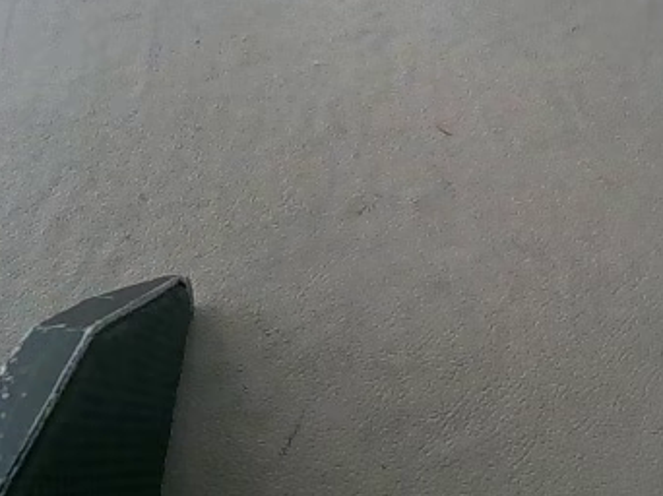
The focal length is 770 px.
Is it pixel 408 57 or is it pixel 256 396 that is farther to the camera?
pixel 408 57

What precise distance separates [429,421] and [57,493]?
4.7cm

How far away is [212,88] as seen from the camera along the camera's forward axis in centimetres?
12.7

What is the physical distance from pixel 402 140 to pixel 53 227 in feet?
0.176

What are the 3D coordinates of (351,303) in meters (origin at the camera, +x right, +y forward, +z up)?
(0.003, 0.107, -0.008)

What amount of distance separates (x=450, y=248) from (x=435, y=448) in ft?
0.098

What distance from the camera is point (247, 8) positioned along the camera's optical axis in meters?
0.137

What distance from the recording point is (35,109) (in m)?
0.124

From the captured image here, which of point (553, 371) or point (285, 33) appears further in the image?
point (285, 33)

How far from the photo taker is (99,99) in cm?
12.5

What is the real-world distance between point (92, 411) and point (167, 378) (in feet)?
0.066

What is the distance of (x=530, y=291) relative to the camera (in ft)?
0.351

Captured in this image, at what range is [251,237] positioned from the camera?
0.367 ft

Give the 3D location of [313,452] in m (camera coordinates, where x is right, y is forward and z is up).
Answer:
(-0.002, 0.095, -0.025)

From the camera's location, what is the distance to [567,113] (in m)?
0.126

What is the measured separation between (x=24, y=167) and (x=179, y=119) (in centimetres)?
2.4

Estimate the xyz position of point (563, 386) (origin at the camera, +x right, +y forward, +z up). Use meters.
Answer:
(0.031, 0.099, -0.018)

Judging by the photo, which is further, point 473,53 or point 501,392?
point 473,53

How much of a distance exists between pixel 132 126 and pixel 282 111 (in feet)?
0.076

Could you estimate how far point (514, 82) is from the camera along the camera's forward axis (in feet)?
0.424

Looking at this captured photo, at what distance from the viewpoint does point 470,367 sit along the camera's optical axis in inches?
3.97
